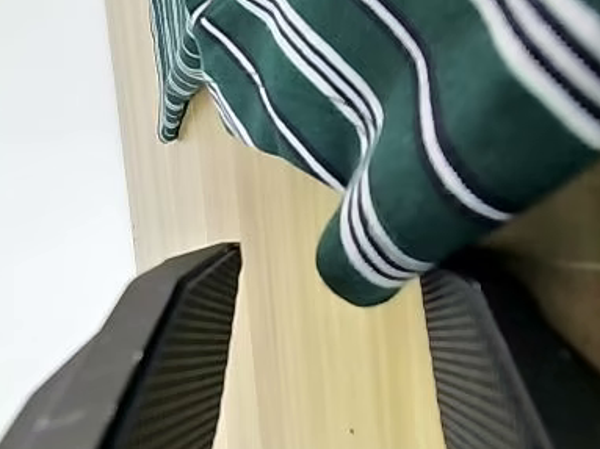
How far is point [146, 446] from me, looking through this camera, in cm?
6.3 cm
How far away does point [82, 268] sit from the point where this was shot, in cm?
62.6 cm
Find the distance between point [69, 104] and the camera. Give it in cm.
60.9 cm
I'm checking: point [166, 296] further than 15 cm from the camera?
nope
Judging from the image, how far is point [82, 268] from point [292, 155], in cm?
58.5 cm
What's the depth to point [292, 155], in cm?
11.5 cm
